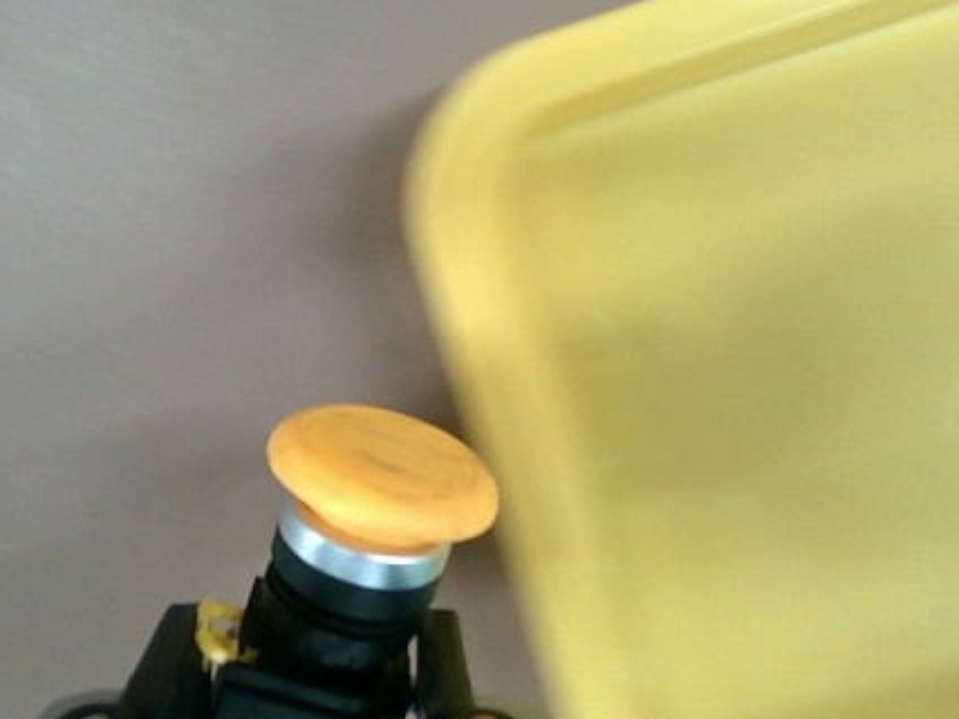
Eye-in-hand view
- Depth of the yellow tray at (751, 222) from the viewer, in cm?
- 23 centimeters
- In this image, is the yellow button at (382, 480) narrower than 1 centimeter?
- nope
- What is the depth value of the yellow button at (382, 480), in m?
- 0.13 meters
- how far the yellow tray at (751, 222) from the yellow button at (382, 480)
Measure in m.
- 0.15 meters
